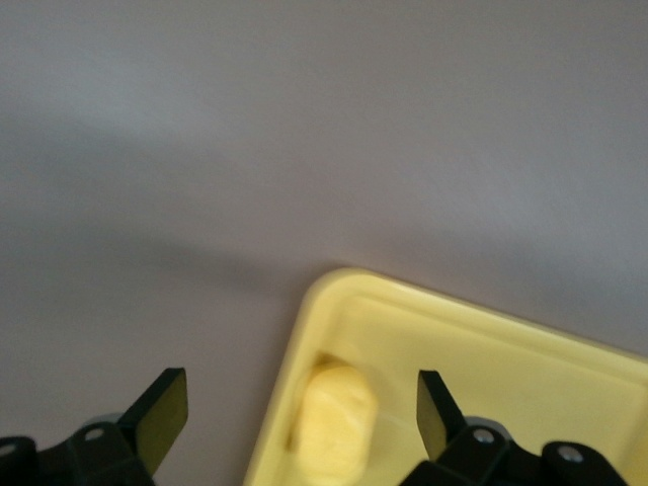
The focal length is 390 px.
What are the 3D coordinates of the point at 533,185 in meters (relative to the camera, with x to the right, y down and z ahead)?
(0.154, -0.046, 0.292)

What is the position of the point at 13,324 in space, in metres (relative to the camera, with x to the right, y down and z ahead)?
(-0.256, 0.063, 0.318)

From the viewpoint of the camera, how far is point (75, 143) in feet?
0.962

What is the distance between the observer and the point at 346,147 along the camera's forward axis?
29.0 cm

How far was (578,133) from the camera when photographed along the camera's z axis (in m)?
0.285

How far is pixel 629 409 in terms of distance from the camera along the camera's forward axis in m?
0.315

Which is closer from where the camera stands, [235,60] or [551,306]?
[235,60]

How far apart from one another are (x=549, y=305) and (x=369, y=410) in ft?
0.533

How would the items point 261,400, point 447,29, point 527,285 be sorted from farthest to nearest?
point 261,400
point 527,285
point 447,29

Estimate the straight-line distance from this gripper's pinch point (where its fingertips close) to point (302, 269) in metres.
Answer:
0.149

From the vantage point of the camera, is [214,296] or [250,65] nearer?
[250,65]

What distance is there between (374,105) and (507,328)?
19.8 centimetres

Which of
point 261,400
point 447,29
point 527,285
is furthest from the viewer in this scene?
point 261,400

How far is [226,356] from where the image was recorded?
31.9 cm

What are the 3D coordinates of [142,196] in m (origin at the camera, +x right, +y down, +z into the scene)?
(-0.142, -0.039, 0.299)

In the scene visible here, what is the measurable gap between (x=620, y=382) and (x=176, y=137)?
397mm

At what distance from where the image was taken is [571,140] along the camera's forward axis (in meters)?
0.286

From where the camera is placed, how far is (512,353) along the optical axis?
0.315 metres

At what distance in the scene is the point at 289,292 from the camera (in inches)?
12.16

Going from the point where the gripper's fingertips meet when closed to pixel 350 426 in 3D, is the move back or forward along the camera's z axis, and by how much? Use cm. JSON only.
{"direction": "forward", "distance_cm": 12.2}

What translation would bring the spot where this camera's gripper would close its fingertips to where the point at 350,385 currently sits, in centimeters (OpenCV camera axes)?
(2.8, 4.0, 12.5)

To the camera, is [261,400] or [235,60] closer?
[235,60]

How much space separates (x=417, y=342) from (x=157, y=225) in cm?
22.4

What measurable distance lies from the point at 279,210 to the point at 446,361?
180 mm

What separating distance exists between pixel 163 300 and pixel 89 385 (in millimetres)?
101

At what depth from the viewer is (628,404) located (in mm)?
315

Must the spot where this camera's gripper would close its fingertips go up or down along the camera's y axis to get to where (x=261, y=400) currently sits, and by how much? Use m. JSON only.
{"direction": "down", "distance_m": 0.065}
